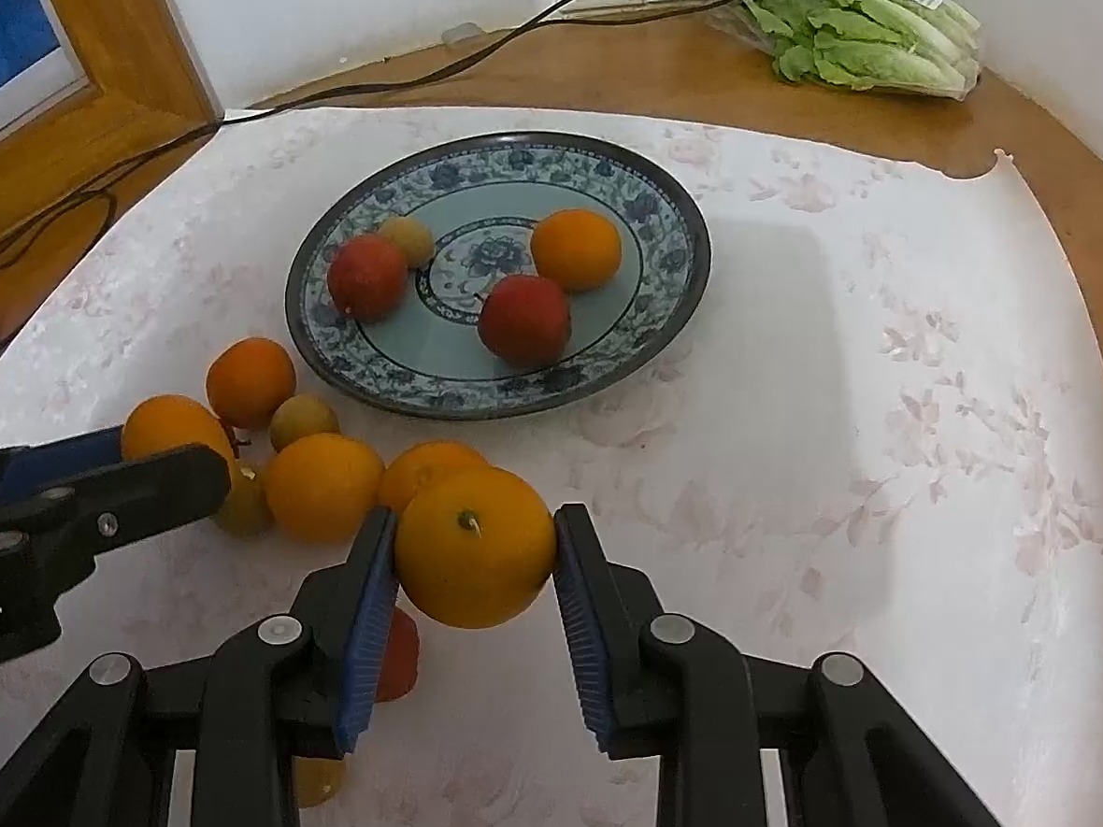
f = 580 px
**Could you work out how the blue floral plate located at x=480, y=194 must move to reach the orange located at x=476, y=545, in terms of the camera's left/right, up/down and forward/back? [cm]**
0.1 to the left; 11.8 down; 17.7 back

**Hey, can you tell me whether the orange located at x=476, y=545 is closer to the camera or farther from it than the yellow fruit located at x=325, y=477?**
closer

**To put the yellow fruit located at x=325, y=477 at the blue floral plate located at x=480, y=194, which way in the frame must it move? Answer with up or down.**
up

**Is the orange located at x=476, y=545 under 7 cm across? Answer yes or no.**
yes

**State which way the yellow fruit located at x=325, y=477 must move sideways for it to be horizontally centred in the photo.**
right

